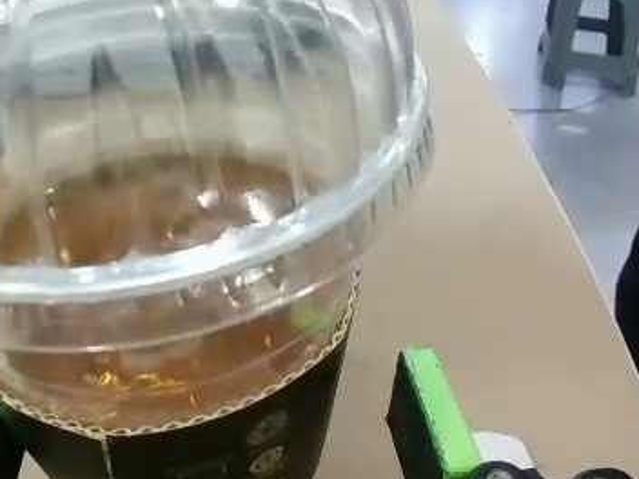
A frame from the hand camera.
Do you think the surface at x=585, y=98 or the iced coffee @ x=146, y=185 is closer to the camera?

the iced coffee @ x=146, y=185

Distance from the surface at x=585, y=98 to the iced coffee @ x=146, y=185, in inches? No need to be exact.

approximately 86 in

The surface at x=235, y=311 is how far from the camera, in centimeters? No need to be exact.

approximately 9 cm

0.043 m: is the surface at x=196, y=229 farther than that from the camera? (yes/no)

yes

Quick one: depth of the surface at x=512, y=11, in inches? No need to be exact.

approximately 99 in

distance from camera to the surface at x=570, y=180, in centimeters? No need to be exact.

approximately 171 cm

